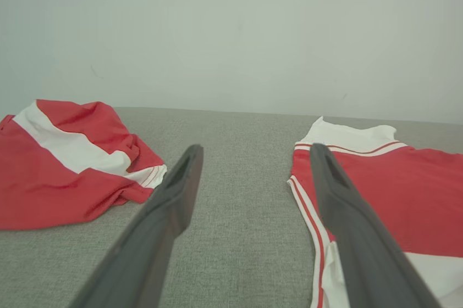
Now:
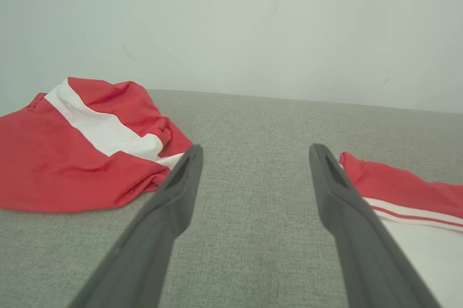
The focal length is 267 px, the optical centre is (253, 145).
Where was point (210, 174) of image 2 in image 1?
hidden
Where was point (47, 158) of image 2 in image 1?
[16, 177]
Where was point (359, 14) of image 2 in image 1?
[314, 34]
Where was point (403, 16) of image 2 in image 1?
[353, 36]
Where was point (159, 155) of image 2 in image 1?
[128, 170]
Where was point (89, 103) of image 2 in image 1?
[57, 123]
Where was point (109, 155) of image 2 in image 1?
[78, 172]
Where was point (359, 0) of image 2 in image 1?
[314, 22]
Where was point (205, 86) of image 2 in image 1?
[174, 103]
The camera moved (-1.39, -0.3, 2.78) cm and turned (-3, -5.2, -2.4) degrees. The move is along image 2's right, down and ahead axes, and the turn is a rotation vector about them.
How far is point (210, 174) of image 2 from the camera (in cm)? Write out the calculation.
Same point in image 1: hidden, so can't triangulate
Depth ≈ 26.6 cm
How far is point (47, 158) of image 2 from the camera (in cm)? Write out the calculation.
Same point in image 1: (16, 177)
Lens distortion: too large to triangulate
Depth ≈ 24.2 cm
